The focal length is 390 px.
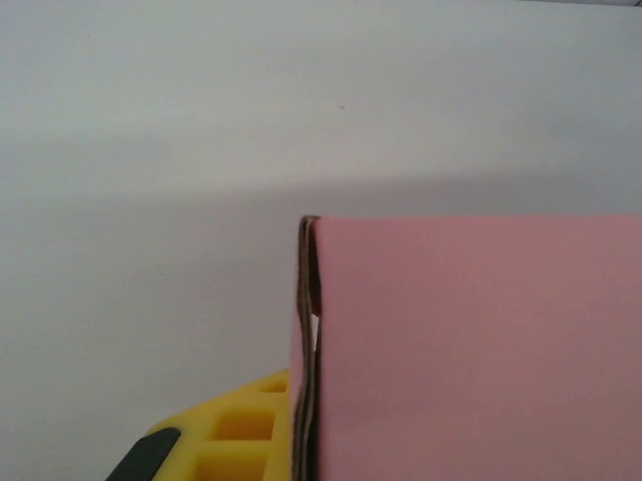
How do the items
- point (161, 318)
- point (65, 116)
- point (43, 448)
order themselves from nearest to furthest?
point (43, 448) → point (161, 318) → point (65, 116)

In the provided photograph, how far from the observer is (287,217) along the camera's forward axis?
24.4 centimetres

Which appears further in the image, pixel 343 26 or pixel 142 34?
pixel 343 26

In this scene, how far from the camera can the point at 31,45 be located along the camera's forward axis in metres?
0.270

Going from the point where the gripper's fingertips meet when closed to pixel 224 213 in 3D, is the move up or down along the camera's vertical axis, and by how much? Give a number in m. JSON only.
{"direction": "up", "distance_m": 0.050}

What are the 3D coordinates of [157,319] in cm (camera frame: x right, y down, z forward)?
(-8.0, 4.0, 19.7)

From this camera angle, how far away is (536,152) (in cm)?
33.2

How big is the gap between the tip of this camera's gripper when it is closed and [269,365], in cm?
11.1

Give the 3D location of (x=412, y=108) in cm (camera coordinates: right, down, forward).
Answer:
(7.9, -10.9, 32.5)

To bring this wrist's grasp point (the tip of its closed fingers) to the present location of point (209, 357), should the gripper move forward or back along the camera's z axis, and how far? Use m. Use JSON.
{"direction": "forward", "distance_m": 0.100}

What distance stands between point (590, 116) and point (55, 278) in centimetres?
45.9

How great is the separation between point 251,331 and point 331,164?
129 mm

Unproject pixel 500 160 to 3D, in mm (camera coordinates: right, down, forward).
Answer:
(147, -64, 316)

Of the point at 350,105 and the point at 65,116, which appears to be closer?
the point at 65,116

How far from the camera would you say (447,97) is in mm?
343

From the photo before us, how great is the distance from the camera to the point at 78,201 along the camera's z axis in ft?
0.720

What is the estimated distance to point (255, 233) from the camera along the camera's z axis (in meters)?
0.233

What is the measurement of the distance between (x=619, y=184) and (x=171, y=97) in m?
0.370

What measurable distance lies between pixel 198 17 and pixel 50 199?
20.2 cm

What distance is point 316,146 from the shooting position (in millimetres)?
280

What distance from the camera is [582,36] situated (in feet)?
1.514

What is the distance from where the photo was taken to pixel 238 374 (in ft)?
0.630

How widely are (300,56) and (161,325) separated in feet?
0.804

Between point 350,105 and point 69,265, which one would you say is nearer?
point 69,265

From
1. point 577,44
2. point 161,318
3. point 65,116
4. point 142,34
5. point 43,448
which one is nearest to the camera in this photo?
point 43,448

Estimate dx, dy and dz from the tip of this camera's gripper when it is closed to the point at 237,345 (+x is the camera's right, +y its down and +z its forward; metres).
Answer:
(-0.043, 0.018, 0.106)

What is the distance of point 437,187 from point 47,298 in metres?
0.248
